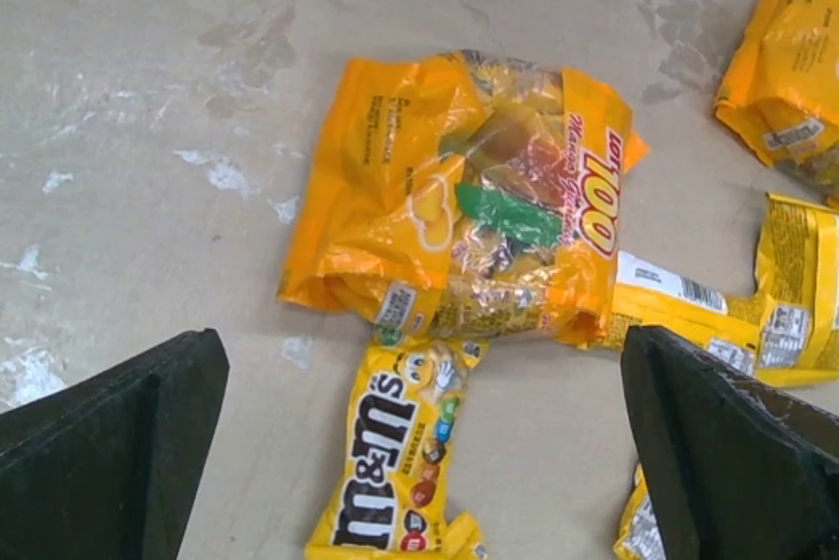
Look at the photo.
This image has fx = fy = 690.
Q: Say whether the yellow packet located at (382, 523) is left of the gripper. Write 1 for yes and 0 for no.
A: 1
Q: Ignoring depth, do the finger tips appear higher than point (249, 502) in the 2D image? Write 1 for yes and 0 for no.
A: 1.
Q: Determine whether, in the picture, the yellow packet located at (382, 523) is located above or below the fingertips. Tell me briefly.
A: The yellow packet located at (382, 523) appears below the fingertips in the picture.
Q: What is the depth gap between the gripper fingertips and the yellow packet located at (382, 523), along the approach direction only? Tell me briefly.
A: About 2.9 centimeters along the axis.
